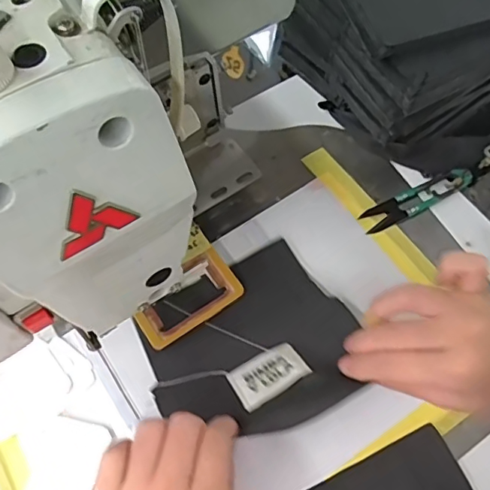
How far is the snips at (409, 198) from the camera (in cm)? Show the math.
Endpoints: (359, 219), (467, 169)
Physical span ≈ 10.1 cm
Span in the image = √((467 - 359)² + (219 - 169)²) = 119 px
Focal length ≈ 520 px
Distance = focal length · physical span / span in the image = 520 · 10.1 / 119 = 44.1 cm
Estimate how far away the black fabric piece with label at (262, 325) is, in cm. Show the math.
Endpoints: (155, 403), (345, 306)
Physical span ≈ 15.3 cm
Span in the image = √((345 - 155)² + (403 - 306)²) = 213 px
Distance = focal length · physical span / span in the image = 520 · 15.3 / 213 = 37.4 cm
